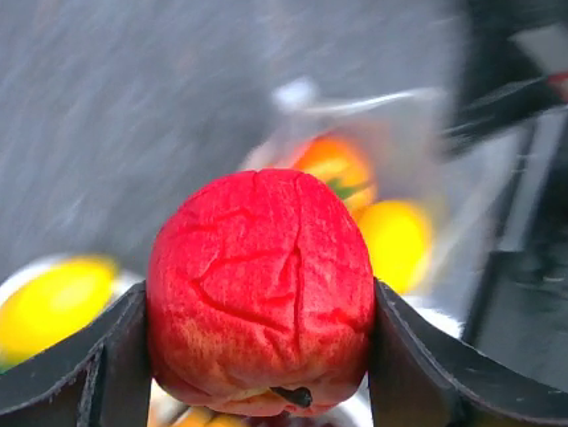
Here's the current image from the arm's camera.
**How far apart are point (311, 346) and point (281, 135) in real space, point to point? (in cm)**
45.6 cm

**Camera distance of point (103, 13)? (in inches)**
23.1 in

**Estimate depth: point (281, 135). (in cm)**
55.5 cm

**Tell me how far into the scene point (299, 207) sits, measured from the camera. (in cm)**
13.2 cm

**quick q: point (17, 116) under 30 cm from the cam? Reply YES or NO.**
NO

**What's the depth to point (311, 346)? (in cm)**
11.3 cm

